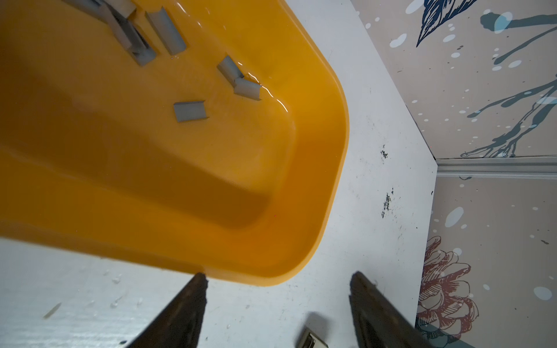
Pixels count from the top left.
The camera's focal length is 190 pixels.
> Report the point-to-point distance between the yellow tub at x=331, y=186 and the staples at x=190, y=111. Report lengths in cm.
roughly 12.9 centimeters
> Report the point-to-point distance between the point at x=250, y=49 and the point at x=138, y=57. Report lengths in cm.
roughly 8.3 centimeters
> Report the point-to-point distance between the point at x=312, y=261 and the point at x=442, y=155. Report lengths in cm.
roughly 60.1 centimeters
> Report the point-to-point distance between the point at x=345, y=85 and the point at x=362, y=236. Report lengths in cm.
roughly 22.7 centimeters
> Is the point at x=345, y=85 set back farther from the camera than the yellow tub at x=331, y=186?
yes
> What's the depth of the staples at x=190, y=111 in this frame? Report lengths in cm.
roughly 15.4 centimeters
